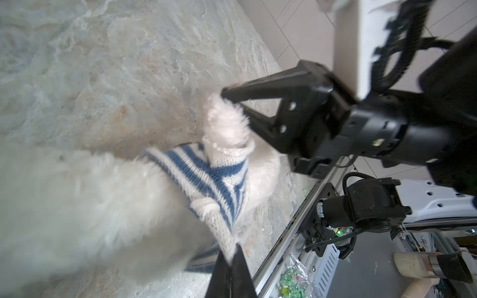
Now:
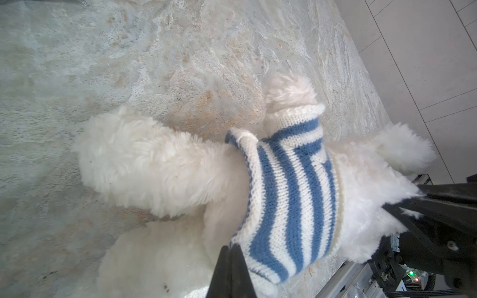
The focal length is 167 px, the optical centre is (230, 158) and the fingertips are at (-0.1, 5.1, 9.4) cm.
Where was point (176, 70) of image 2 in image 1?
[83, 90]
